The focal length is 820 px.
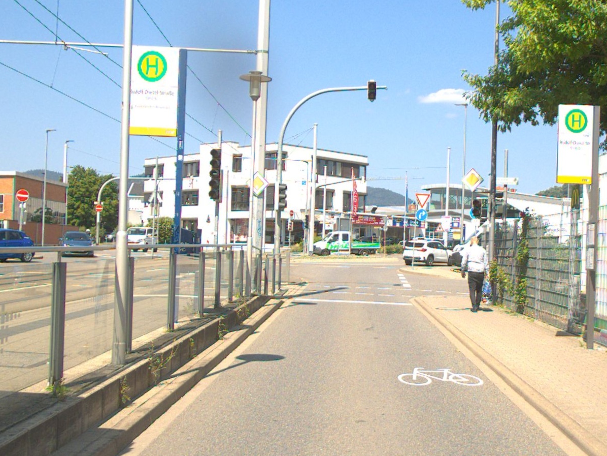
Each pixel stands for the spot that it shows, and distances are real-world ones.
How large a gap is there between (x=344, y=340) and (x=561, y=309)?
4470mm

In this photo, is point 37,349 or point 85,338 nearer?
point 37,349

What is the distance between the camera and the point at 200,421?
23.5 ft

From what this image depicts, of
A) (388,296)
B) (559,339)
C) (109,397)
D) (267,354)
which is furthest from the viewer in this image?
(388,296)

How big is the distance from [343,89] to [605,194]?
545 inches

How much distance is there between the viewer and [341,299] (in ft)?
72.1

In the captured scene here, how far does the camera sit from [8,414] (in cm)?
550

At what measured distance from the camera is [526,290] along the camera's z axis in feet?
57.6

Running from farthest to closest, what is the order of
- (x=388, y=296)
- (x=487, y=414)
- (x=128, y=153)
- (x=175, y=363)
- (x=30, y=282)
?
(x=388, y=296)
(x=30, y=282)
(x=175, y=363)
(x=128, y=153)
(x=487, y=414)

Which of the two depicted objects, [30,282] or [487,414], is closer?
[487,414]

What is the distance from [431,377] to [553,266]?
696cm

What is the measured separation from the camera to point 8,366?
7382 millimetres

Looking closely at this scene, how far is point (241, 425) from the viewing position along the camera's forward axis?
6973 mm

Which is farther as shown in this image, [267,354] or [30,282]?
[30,282]

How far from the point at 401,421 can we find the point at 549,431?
1260 mm

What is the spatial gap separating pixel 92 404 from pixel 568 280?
10.2 metres

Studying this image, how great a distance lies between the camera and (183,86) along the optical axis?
11.5 m

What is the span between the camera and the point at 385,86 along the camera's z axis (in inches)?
1046

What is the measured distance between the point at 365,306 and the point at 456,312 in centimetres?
269

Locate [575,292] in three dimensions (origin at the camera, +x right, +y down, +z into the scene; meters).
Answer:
(4.74, 1.06, 13.91)

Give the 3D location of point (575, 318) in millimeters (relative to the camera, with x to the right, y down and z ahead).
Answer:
(4695, 1490, 13784)

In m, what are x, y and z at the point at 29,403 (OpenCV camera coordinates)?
(-1.88, 1.15, 5.83)

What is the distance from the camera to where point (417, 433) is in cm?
656
